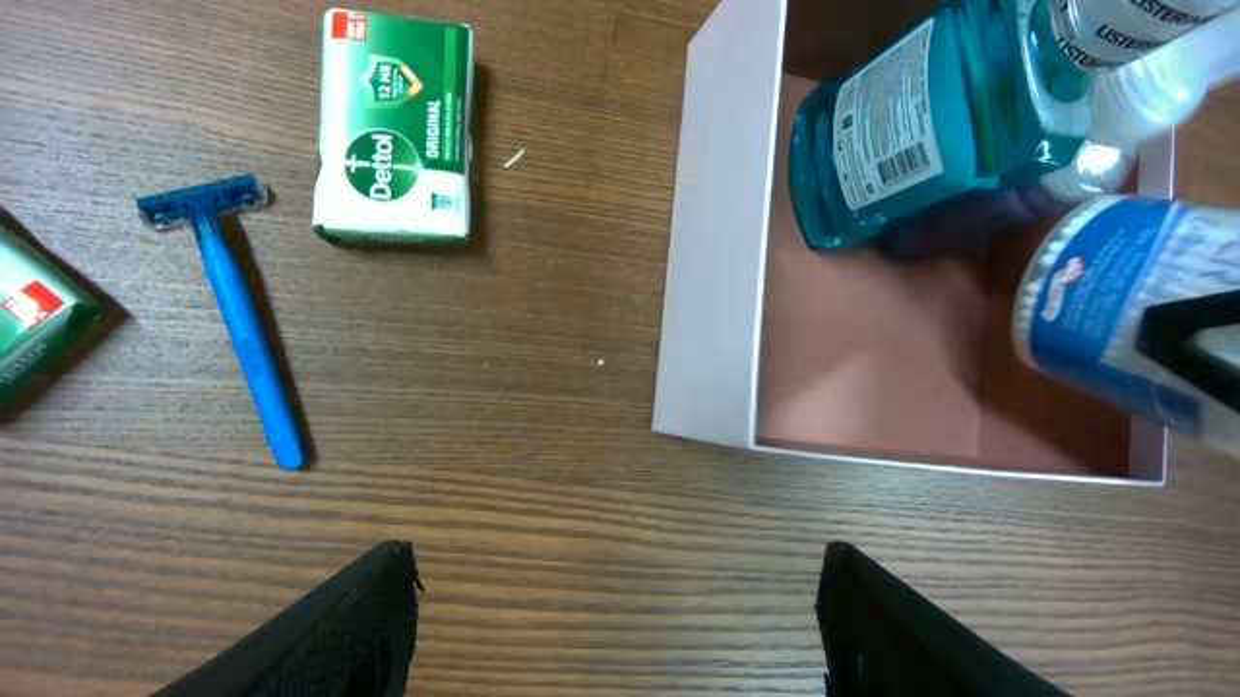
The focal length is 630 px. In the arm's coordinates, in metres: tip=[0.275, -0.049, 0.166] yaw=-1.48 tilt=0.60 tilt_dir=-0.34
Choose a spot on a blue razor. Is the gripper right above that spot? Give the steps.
Blue razor: at (196, 204)
Going straight down, the gripper lands at: (502, 461)
Gap right in the image ≈ -0.116 m
Gap up in the image ≈ 0.098 m
Image right, in the arm's axes = (cos(yaw), sin(yaw)) = (cos(-1.48), sin(-1.48)) = (0.091, -0.996)
Image up, in the arm's axes = (-sin(yaw), cos(yaw)) = (0.996, 0.091)
Move = gap right · image right + gap up · image up = -0.116 · (0.091, -0.996) + 0.098 · (0.996, 0.091) = (0.087, 0.124) m
New position = tip + move = (0.275, -0.049) + (0.087, 0.124) = (0.362, 0.075) m
Distance to move = √(0.087² + 0.124²) = 0.151 m
Lined up (within 0.02 m)? 0.151 ≥ 0.02, so no
